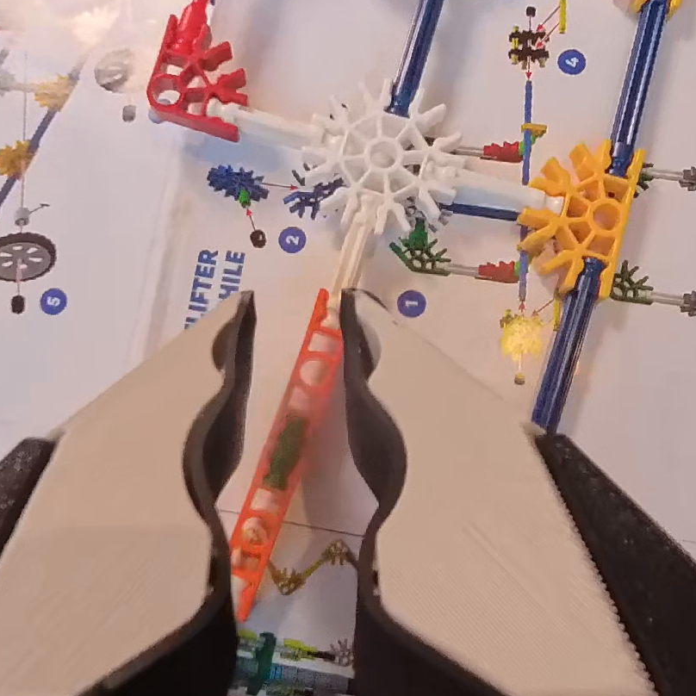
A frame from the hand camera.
**how far pixel (214, 1) from pixel (315, 23)
Use centimeters. No need to be exact.**
3

**Which is the far one, pixel (326, 482) or pixel (315, 23)?**
pixel (315, 23)

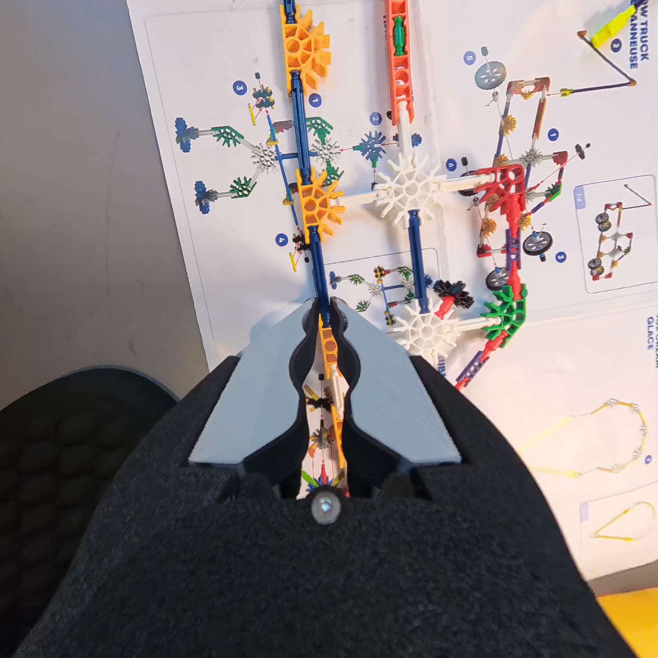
**how far pixel (502, 25) from pixel (319, 362)
Use centimeters. No need to be exact.**
21

**Which is the far one, pixel (205, 497) or pixel (544, 380)?**
pixel (544, 380)

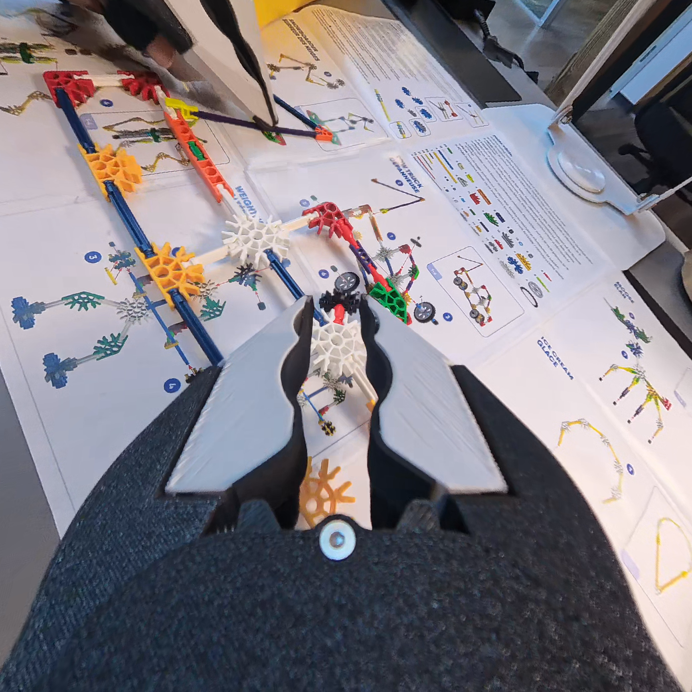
**how far pixel (125, 241) from pixel (275, 276)
Use centimeters. No need to be exact.**
8

**Which is the far one, pixel (682, 50) or pixel (209, 127)?**
pixel (682, 50)

